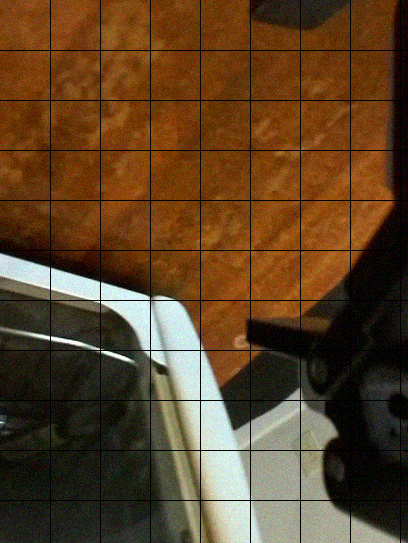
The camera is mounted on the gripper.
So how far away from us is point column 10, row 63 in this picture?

~24.1 centimetres

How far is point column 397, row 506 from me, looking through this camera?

~9.0 centimetres

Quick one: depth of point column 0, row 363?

~26.3 centimetres

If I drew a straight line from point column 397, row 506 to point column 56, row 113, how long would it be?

~23.0 centimetres

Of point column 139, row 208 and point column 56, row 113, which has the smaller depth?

Point column 56, row 113

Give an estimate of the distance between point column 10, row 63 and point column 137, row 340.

~14.3 centimetres

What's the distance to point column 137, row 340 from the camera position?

~28.3 centimetres

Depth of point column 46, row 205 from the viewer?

~29.1 centimetres

